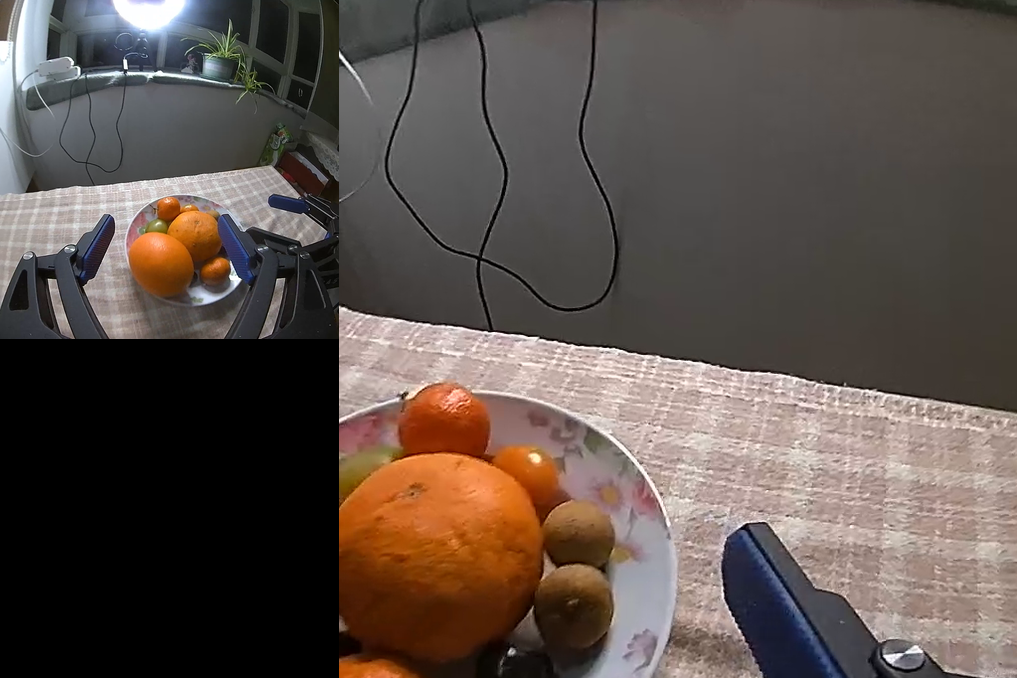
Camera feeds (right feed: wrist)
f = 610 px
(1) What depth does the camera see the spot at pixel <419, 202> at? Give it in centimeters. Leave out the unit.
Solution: 59.5
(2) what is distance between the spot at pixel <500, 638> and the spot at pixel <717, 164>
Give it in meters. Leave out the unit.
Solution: 0.455
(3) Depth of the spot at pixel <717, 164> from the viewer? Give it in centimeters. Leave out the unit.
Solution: 53.7
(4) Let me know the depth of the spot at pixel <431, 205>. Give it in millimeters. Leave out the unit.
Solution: 593
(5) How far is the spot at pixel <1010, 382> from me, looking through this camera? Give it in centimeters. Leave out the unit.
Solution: 60.9
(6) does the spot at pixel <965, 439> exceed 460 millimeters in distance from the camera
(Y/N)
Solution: N
